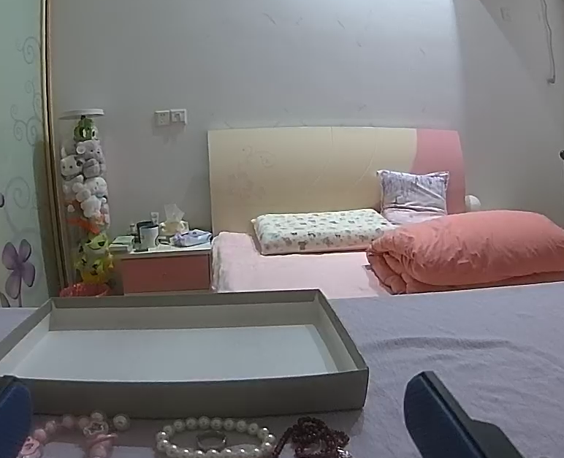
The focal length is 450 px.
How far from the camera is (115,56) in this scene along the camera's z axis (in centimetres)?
220.7

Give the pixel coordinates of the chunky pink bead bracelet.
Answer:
[77,455]

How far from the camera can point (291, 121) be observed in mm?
2399

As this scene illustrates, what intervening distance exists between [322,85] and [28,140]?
1.573 metres

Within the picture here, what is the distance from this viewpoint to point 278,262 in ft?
6.092

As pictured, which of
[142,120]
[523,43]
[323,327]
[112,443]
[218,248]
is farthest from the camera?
[523,43]

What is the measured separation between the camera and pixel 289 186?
2365 millimetres

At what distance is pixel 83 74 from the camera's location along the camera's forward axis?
219.2 centimetres

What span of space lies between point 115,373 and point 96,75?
88.28 inches

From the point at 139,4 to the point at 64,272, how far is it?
156.6cm

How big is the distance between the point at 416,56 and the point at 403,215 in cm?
98.3

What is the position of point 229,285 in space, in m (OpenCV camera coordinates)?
(-0.186, 0.201, 1.576)

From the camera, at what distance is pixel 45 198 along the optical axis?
2147 millimetres

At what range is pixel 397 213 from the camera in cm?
227.1

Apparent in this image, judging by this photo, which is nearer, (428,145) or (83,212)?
(83,212)

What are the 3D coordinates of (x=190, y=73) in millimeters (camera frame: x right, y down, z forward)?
(-474, -844, 2286)

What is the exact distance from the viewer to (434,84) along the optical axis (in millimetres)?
2484

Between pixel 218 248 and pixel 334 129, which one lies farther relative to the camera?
pixel 334 129
